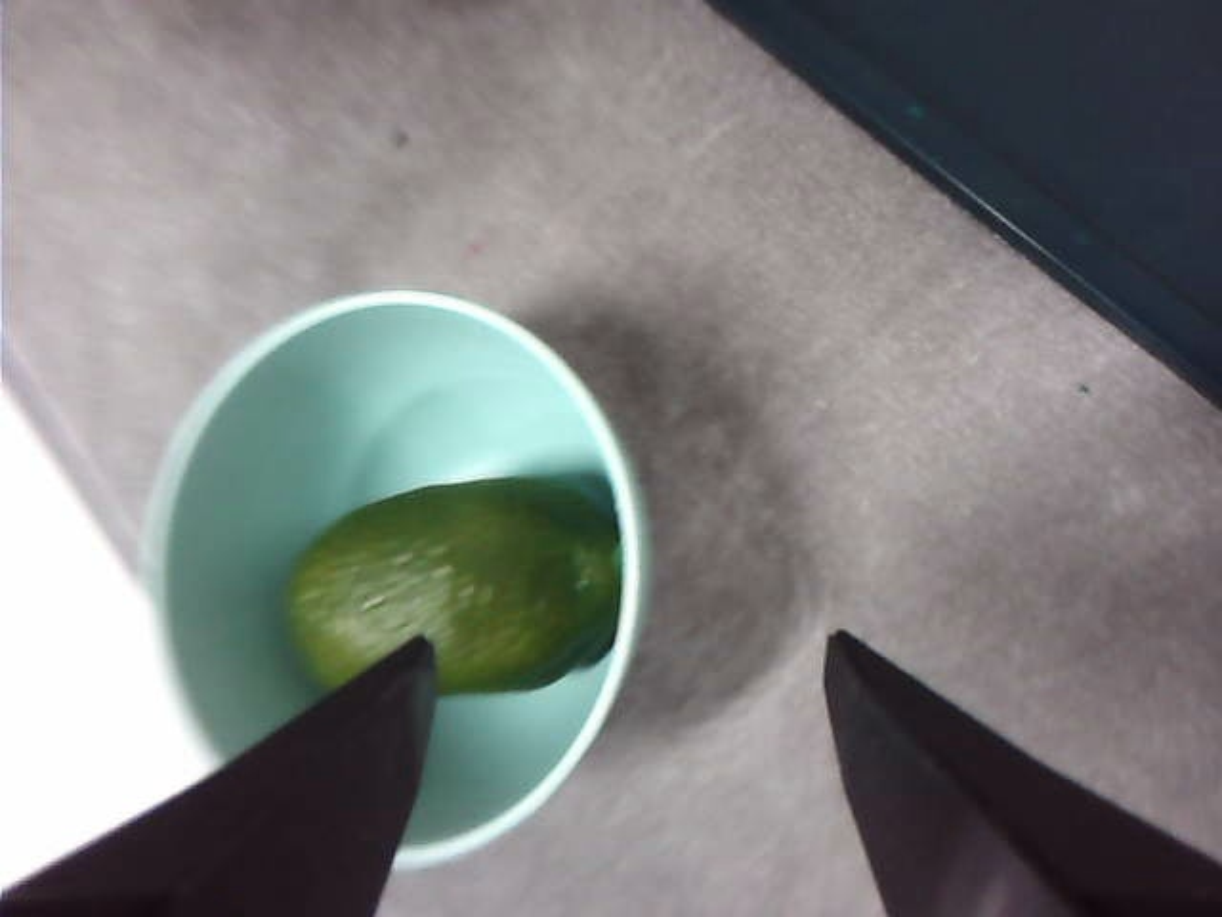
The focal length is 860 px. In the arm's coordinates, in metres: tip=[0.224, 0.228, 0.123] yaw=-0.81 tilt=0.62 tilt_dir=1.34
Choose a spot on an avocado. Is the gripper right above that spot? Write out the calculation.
Avocado: pixel (461, 583)
Spot straight below the gripper: (764, 627)
Offset right in the image: about -0.054 m
Offset up in the image: about 0.010 m
Image right, in the arm's axes = (cos(yaw), sin(yaw)) = (cos(-0.81), sin(-0.81)) = (0.689, -0.724)
Image up, in the arm's axes = (-sin(yaw), cos(yaw)) = (0.724, 0.689)
Move = offset right * image right + offset up * image up = -0.054 * (0.689, -0.724) + 0.010 * (0.724, 0.689) = (-0.030, 0.046) m
Target = tip + move = (0.224, 0.228) + (-0.030, 0.046) = (0.194, 0.274) m
Length of the move = sqrt((-0.030)^2 + 0.046^2) = 0.055 m
Lined up (within 0.02 m)? 0.055 >= 0.02, so no
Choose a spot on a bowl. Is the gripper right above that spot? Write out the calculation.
Bowl: pixel (251, 423)
Spot straight below the gripper: (764, 627)
Offset right in the image: about -0.111 m
Offset up in the image: about 0.046 m
Image right, in the arm's axes = (cos(yaw), sin(yaw)) = (cos(-0.81), sin(-0.81)) = (0.689, -0.724)
Image up, in the arm's axes = (-sin(yaw), cos(yaw)) = (0.724, 0.689)
Move = offset right * image right + offset up * image up = -0.111 * (0.689, -0.724) + 0.046 * (0.724, 0.689) = (-0.043, 0.112) m
Target = tip + move = (0.224, 0.228) + (-0.043, 0.112) = (0.181, 0.340) m
Length of the move = sqrt((-0.043)^2 + 0.112^2) = 0.120 m
Lined up (within 0.02 m)? 0.120 >= 0.02, so no
